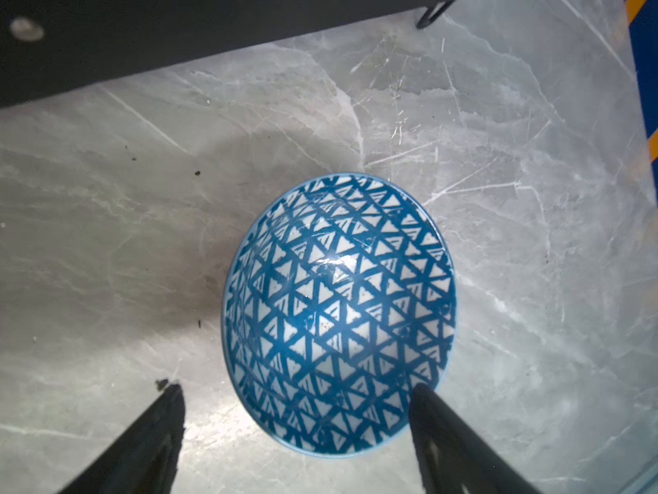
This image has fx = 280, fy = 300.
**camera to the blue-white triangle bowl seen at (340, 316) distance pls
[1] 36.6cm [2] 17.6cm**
[2] 17.6cm

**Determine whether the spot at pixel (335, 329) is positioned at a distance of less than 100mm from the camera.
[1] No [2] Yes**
[1] No

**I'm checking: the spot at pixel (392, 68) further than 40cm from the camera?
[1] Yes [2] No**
[2] No

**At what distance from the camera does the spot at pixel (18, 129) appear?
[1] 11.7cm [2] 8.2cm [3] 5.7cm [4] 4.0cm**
[1] 11.7cm

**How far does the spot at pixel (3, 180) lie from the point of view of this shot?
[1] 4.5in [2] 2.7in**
[1] 4.5in

